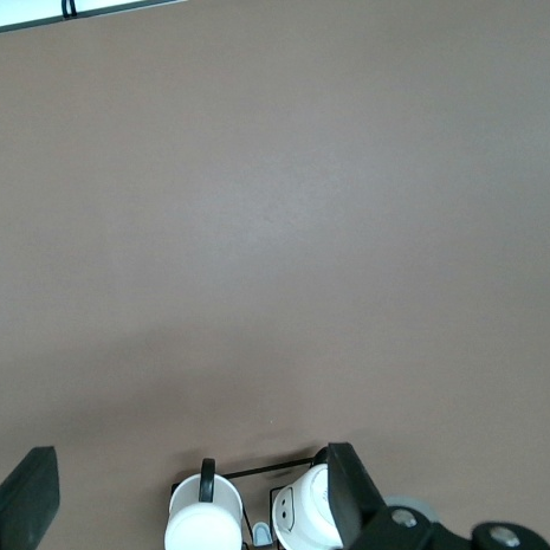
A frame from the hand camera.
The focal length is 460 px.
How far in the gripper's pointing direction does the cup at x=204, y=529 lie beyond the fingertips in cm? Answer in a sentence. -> It's 31.9 cm.
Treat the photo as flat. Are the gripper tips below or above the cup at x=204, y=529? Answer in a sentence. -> The gripper tips appear above the cup at x=204, y=529 in the photo.
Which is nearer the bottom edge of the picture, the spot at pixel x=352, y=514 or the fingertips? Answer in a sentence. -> The spot at pixel x=352, y=514 is nearer the bottom of the picture than the fingertips.
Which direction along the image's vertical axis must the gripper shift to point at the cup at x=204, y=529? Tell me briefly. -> Down, in the image.
